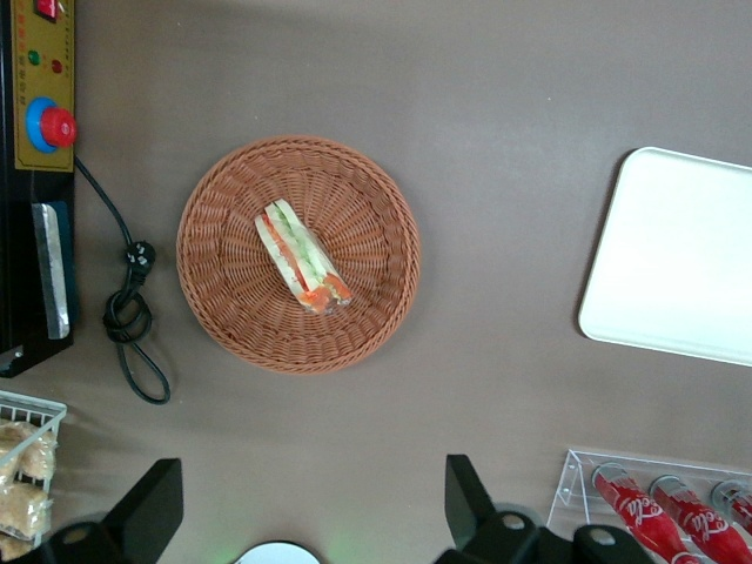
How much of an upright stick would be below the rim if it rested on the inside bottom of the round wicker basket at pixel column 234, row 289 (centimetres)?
4.3
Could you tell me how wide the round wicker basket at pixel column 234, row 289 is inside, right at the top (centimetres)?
27.5
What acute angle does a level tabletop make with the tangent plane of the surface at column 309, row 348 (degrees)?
46
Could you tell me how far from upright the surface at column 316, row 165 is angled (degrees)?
46
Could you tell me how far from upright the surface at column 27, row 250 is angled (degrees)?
1
